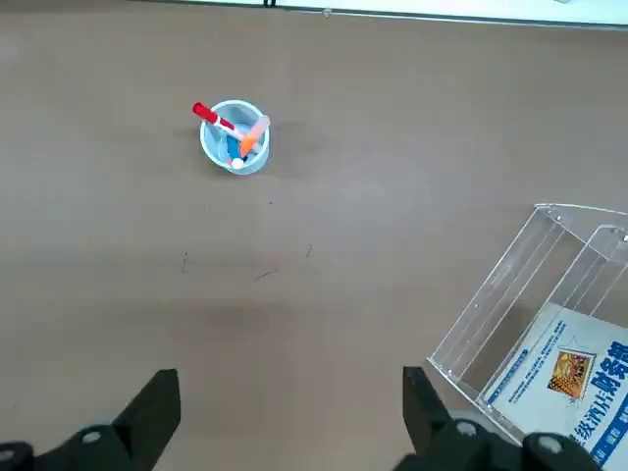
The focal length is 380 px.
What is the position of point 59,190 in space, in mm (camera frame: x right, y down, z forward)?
(-397, -72, 584)

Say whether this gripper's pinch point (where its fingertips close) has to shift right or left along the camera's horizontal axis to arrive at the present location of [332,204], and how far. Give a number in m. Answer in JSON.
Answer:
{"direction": "right", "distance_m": 0.035}

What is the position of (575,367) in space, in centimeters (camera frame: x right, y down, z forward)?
(31.8, 15.9, 46.0)

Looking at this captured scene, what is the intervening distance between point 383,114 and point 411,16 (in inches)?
6.41

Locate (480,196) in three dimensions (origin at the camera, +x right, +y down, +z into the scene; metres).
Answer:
(0.270, -0.066, 0.619)

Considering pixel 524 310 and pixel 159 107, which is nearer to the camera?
pixel 159 107

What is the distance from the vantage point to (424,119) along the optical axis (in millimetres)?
610

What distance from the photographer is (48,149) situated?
581 millimetres

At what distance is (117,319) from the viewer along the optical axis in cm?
59.6

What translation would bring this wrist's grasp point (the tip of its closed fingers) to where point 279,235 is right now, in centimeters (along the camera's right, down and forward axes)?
(-4.9, -5.8, 45.0)

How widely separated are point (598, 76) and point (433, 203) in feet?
1.134

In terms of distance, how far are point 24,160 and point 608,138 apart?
3.077ft

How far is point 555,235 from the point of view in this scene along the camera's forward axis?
2.055 feet

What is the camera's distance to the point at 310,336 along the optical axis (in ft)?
2.015

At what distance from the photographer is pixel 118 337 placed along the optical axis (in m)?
0.597

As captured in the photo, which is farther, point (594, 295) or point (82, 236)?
point (594, 295)

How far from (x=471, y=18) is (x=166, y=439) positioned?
0.705m

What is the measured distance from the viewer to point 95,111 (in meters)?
0.583

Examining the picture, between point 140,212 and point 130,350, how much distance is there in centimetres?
22.0

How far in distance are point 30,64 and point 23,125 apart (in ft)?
0.305

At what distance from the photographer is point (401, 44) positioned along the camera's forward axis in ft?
1.977

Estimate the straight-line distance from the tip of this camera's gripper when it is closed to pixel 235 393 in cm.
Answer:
51.2

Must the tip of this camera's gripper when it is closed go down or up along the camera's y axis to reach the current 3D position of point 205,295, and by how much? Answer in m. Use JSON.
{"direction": "down", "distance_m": 0.039}

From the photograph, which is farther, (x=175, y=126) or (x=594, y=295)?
(x=594, y=295)

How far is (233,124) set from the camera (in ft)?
1.786
